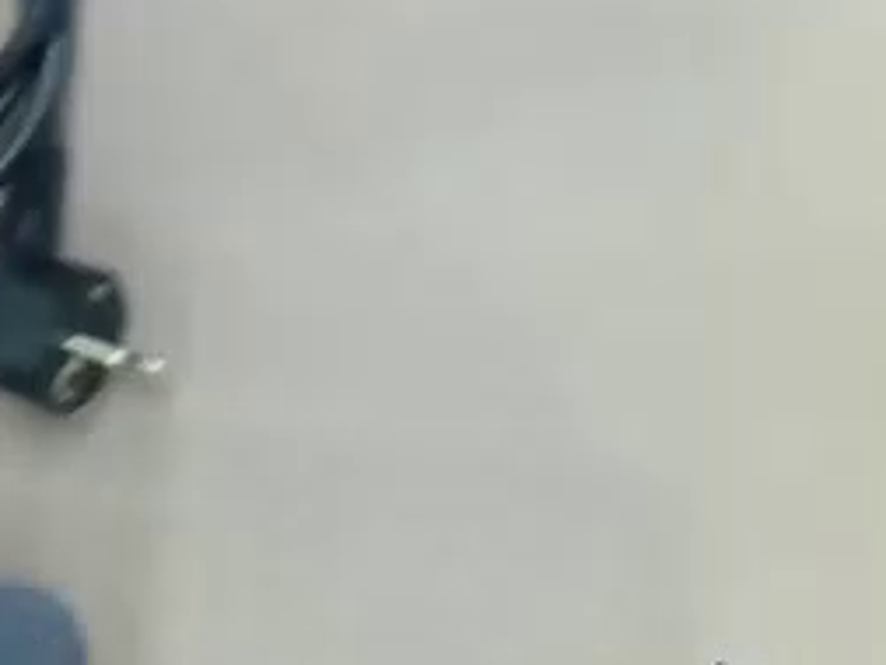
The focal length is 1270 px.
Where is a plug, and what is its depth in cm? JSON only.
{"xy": [36, 316], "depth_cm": 29.9}
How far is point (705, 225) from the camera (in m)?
0.32
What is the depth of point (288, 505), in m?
0.33
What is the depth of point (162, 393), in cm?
32.9
